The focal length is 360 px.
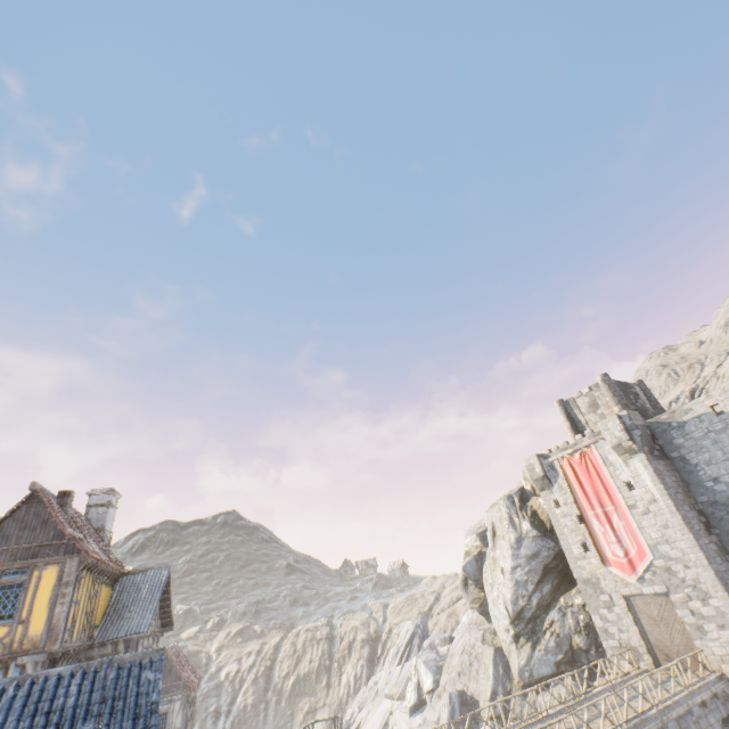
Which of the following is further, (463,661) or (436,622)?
(436,622)

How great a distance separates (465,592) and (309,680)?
97.6 feet

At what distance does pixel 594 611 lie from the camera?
26297 mm

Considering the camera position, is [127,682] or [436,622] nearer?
[127,682]

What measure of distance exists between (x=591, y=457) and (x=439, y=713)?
1123 inches

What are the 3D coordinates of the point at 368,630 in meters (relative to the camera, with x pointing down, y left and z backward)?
(45.81, -0.69, -62.78)

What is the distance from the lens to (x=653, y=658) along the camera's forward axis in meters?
23.1

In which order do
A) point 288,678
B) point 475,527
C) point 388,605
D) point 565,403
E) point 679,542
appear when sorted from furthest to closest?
point 388,605 > point 288,678 > point 475,527 > point 565,403 > point 679,542

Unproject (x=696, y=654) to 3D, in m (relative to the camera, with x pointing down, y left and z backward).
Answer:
(16.95, -19.41, -21.31)

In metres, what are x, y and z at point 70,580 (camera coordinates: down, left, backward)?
(8.54, 11.64, -14.41)

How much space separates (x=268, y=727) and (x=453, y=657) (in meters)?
27.9

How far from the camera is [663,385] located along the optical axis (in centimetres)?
7262

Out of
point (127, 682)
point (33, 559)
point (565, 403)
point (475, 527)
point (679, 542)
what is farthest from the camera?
point (475, 527)

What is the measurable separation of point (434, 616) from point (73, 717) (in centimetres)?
6812

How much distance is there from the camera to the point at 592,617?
2625 cm

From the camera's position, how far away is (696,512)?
2362 centimetres

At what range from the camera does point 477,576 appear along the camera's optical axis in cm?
3972

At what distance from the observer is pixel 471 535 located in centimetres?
4222

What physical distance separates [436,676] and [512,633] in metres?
12.9

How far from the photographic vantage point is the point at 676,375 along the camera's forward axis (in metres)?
72.1

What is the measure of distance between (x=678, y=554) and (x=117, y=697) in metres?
29.1

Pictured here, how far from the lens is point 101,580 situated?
1734 cm

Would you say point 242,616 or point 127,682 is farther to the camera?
point 242,616
